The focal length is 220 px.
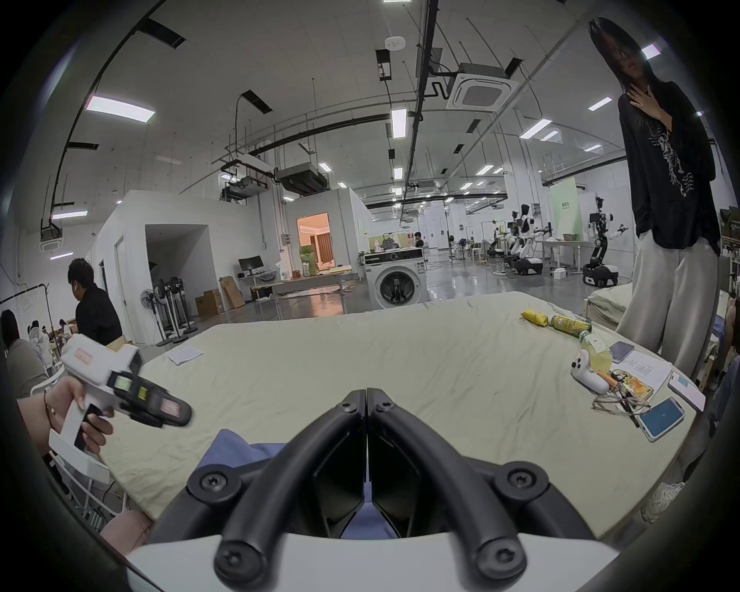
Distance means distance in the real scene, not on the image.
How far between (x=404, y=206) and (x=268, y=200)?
4.86m

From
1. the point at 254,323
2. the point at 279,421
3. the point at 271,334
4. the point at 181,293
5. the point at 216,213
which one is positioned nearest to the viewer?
the point at 279,421

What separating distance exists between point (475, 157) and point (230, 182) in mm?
8847

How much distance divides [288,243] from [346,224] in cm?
206.8

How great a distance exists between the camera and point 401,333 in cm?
80.1

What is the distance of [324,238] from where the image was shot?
287.74 inches

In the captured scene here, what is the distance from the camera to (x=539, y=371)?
1.339ft

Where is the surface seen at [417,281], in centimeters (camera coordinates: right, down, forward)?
(47.5, -15.3, 214.4)

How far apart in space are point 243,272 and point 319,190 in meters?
3.56

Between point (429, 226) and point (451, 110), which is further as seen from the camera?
point (429, 226)

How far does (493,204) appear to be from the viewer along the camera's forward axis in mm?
7076

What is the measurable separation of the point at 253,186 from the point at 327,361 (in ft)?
21.72

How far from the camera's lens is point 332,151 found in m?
7.41

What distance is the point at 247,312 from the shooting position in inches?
178.94

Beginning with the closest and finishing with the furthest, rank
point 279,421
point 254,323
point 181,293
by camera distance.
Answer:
1. point 279,421
2. point 254,323
3. point 181,293

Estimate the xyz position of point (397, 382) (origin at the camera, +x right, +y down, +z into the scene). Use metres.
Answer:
(0.066, 0.212, 0.510)

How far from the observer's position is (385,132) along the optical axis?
651.8cm

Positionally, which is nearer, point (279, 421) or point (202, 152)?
point (279, 421)

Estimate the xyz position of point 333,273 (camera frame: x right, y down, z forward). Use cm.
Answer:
(-34.4, -21.8, 200.4)

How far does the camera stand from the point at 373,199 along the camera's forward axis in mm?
8509

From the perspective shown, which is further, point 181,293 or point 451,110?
point 451,110

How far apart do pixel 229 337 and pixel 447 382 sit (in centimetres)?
107.3

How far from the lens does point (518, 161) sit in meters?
5.06
